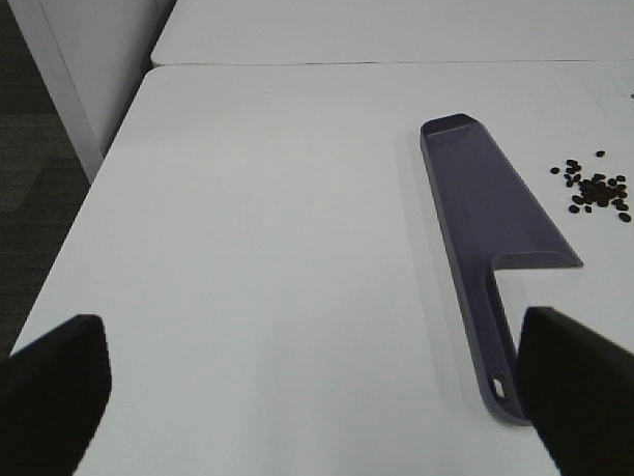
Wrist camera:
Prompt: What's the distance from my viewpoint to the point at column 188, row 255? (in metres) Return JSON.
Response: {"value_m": 0.452}

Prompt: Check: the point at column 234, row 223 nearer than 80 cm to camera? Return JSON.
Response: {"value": true}

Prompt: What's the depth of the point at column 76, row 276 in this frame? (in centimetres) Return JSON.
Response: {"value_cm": 44.2}

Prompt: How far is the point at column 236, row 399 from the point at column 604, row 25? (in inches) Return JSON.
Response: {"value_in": 26.3}

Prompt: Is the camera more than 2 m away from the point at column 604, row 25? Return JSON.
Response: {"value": false}

